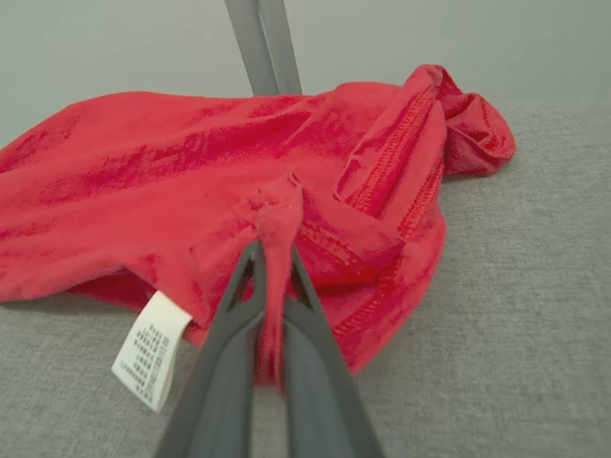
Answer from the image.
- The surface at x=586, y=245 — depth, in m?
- It's 0.165 m away.
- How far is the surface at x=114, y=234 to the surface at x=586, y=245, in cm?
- The distance is about 21.2 cm.
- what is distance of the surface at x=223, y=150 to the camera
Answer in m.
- Somewhere near 0.235 m.
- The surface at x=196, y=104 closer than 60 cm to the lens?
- yes
